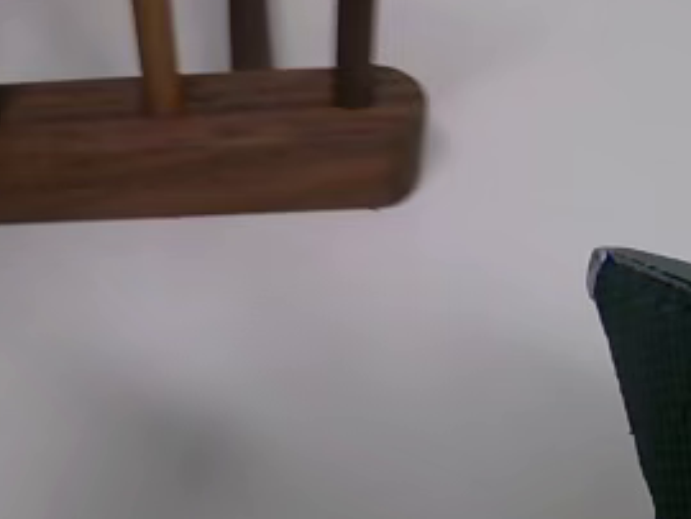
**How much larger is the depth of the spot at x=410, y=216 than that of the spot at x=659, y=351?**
Around 108 mm

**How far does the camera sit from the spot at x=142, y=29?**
Around 186 mm

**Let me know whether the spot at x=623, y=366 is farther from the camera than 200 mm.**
No

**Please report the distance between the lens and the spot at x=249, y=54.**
Around 233 mm

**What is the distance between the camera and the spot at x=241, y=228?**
Around 205 mm

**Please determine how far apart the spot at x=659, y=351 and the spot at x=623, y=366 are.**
Around 8 mm

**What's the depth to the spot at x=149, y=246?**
Around 203 mm

